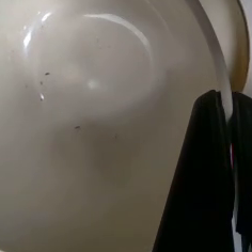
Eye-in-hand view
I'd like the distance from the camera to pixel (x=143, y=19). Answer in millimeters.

Looks like 162 mm.

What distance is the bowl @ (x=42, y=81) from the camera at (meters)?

The bowl @ (x=42, y=81) sits about 0.197 m away.

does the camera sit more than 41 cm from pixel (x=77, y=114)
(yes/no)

No

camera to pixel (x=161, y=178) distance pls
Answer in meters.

I'd say 0.167 m.

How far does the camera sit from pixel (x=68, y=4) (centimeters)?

The camera is 17.7 cm from pixel (x=68, y=4).

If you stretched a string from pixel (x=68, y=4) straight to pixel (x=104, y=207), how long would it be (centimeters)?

Around 10.1 cm.

